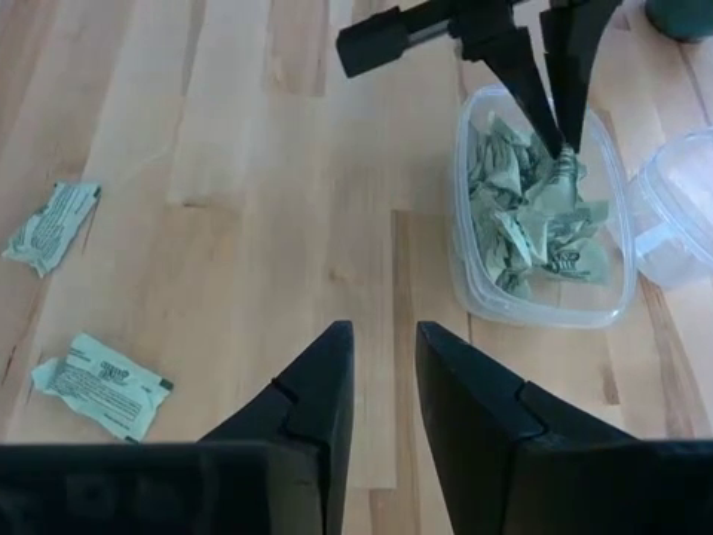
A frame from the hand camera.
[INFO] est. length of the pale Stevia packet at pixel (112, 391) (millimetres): 51
